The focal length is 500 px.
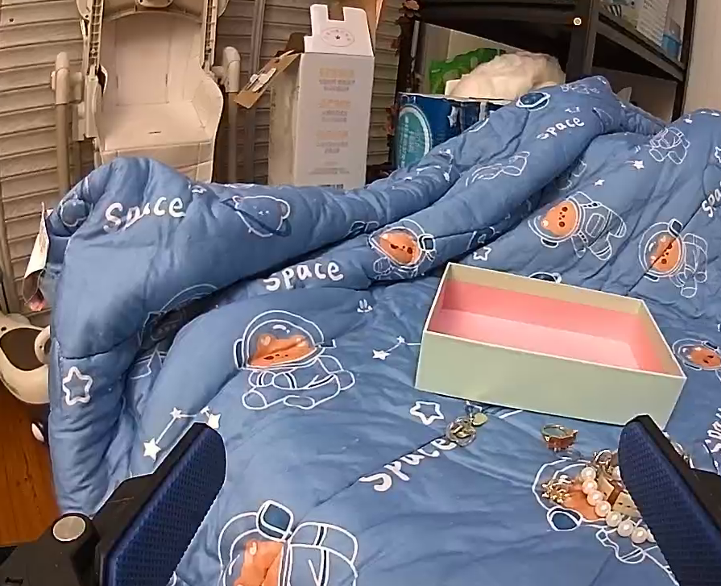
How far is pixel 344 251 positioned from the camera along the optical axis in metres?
0.483

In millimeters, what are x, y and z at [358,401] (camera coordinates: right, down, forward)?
(-2, 72, 328)

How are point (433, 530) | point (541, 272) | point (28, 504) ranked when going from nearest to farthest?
1. point (433, 530)
2. point (541, 272)
3. point (28, 504)

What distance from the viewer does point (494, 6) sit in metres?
0.891

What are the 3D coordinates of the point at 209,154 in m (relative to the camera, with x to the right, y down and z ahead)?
(-0.418, -0.369, 1.262)

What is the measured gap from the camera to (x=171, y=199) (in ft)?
1.237

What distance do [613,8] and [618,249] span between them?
68.1 cm

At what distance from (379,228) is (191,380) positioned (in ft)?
0.902

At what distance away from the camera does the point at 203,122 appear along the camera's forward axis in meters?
1.278

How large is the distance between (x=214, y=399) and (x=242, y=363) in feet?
0.120

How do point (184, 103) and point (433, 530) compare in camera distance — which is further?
point (184, 103)

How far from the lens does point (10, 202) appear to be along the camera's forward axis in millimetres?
1156

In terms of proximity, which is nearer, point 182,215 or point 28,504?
point 182,215

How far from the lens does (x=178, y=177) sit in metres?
0.396

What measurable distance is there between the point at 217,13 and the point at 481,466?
1393 mm

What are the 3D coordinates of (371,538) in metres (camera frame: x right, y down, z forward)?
(0.003, 0.122, 0.225)

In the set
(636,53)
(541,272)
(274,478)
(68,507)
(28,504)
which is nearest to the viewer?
(274,478)

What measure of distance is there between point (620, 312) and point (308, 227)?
1.027 feet

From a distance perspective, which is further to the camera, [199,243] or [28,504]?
[28,504]

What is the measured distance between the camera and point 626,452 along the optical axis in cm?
9.9

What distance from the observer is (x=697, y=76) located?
3.898ft

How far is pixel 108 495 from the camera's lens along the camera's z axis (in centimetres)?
32.1

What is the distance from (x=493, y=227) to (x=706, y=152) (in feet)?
1.035
